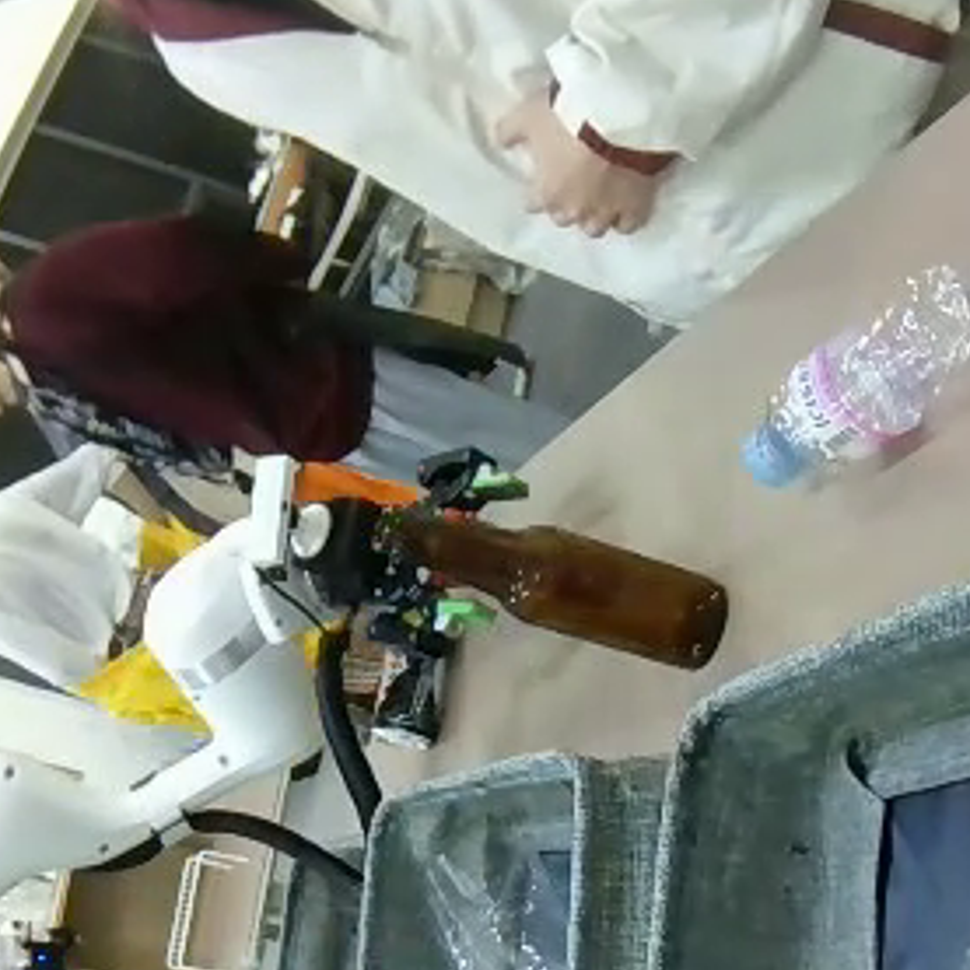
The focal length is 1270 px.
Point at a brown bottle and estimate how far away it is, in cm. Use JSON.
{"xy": [572, 586], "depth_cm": 66.5}
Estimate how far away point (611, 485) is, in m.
0.90
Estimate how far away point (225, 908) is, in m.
2.45
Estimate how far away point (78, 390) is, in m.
2.24
